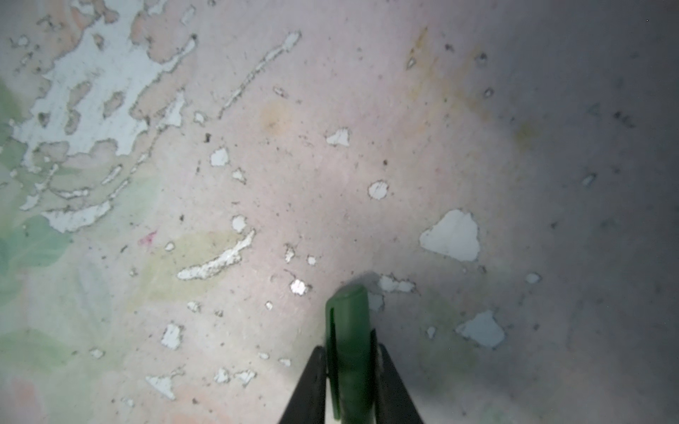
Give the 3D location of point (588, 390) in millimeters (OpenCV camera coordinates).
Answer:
(90, 59, 88)

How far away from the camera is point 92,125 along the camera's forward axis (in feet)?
0.33

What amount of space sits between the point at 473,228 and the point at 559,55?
2.31 inches

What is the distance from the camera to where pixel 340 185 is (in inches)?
3.57

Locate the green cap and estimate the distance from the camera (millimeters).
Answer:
(347,312), 88 millimeters

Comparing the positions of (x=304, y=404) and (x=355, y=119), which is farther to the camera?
(x=355, y=119)

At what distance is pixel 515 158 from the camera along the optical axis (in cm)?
8.3

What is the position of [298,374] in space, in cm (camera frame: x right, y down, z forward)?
(-2.0, 6.1, 10.2)

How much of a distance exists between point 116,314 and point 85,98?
0.09 m

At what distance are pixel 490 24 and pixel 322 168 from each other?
0.07 metres

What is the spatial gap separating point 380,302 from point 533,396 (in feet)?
0.22

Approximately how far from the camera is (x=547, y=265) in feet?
0.28

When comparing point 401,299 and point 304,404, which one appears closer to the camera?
point 304,404

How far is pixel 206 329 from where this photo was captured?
105 millimetres

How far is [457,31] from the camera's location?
0.08 metres

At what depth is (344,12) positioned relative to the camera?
0.275 feet

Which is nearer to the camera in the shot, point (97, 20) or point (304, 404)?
point (304, 404)

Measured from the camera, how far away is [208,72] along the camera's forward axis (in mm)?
92
